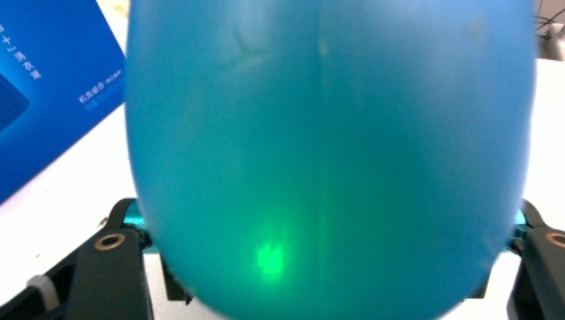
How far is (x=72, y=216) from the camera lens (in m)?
0.205

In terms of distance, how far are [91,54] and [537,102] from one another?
377 millimetres

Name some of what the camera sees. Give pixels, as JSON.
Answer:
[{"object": "bottle", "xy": [329, 154]}]

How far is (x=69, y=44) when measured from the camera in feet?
0.732

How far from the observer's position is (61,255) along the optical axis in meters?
0.187

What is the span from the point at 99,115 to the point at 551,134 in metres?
0.377

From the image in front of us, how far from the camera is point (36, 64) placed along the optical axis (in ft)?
0.680

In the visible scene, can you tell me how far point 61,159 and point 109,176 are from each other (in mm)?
54

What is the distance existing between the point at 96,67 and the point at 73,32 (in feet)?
0.102

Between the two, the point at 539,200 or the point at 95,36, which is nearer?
the point at 539,200

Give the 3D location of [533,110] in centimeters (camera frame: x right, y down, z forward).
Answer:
(20.8, -4.1, 23.8)

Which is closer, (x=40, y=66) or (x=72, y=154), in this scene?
(x=40, y=66)

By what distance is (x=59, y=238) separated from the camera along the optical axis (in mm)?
195

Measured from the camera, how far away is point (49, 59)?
0.214m

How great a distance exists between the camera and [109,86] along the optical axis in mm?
264

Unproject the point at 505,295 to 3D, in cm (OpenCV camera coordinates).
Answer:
(11.9, 7.3, 15.4)

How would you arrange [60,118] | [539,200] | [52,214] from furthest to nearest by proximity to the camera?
1. [60,118]
2. [52,214]
3. [539,200]

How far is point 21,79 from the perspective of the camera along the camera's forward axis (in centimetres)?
20.2
